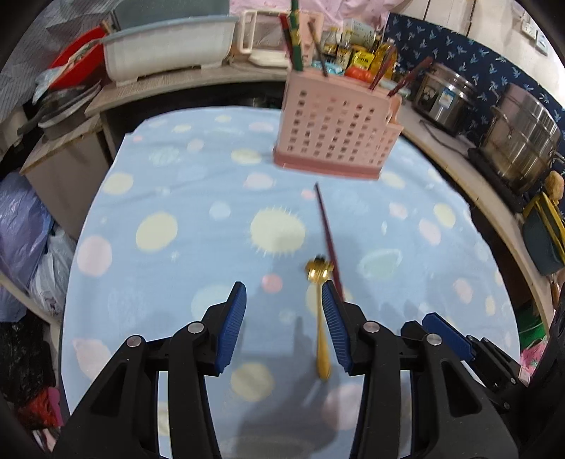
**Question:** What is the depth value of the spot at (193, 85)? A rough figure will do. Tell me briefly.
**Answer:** 42 cm or so.

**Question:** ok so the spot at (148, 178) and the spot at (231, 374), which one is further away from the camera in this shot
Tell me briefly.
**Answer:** The farther one is the spot at (148, 178).

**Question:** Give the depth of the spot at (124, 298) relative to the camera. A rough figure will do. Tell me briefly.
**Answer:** Depth: 16 cm.

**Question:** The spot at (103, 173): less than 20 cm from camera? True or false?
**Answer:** False

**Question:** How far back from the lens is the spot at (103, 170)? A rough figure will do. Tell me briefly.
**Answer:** The spot at (103, 170) sits about 49 cm away.

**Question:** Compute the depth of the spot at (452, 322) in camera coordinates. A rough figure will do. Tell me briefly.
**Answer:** Maybe 20 cm.

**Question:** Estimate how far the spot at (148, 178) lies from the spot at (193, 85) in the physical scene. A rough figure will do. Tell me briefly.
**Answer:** My estimate is 33 cm.

